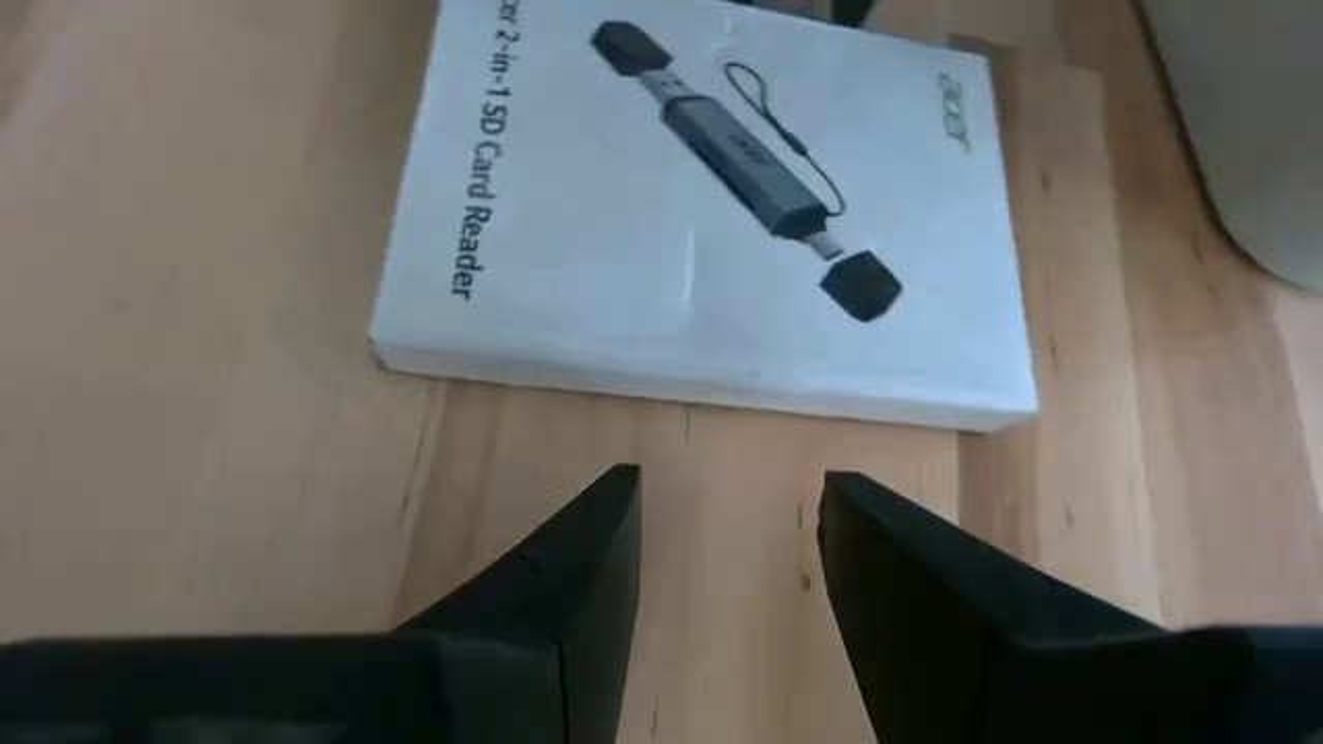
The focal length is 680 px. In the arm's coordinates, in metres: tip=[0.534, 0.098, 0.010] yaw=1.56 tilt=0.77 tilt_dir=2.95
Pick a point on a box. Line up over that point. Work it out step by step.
Box: pixel (703, 207)
Going straight down, the gripper lands at: (731, 495)
Error right in the image: about -0.007 m
Error up in the image: about 0.048 m
Image right, in the arm's axes = (cos(yaw), sin(yaw)) = (cos(1.56), sin(1.56)) = (0.011, 1.000)
Image up, in the arm's axes = (-sin(yaw), cos(yaw)) = (-1.000, 0.011)
Move = error right * image right + error up * image up = -0.007 * (0.011, 1.000) + 0.048 * (-1.000, 0.011) = (-0.048, -0.006) m
Goal = tip + move = (0.534, 0.098) + (-0.048, -0.006) = (0.486, 0.092) m
Distance to move = sqrt((-0.048)^2 + (-0.006)^2) = 0.048 m
Lined up before the move (within 0.02 m)? 0.048 >= 0.02, so no
